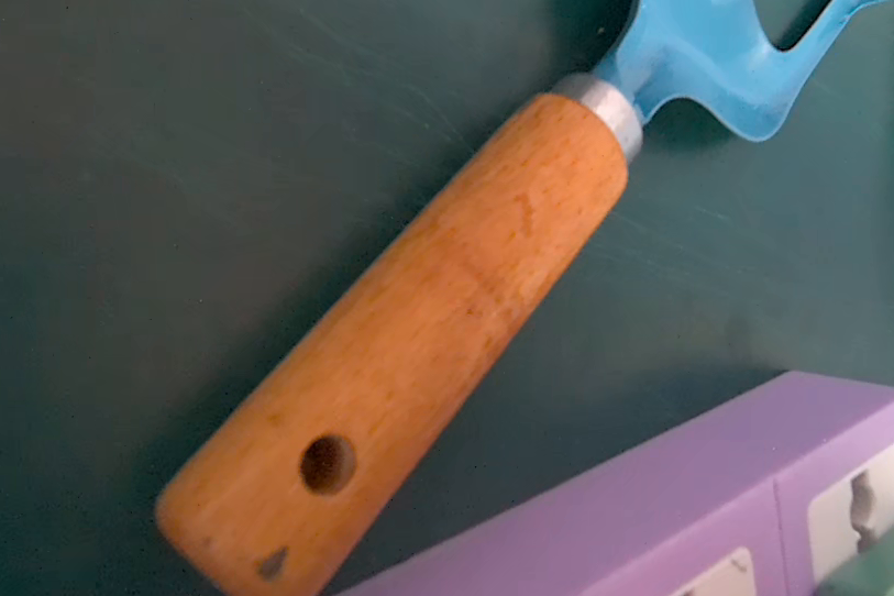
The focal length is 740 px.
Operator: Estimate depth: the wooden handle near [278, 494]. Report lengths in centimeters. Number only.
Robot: 8.7
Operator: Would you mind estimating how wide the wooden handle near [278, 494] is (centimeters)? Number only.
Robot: 2.1
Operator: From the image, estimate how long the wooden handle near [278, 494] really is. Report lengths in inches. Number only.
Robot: 3.0
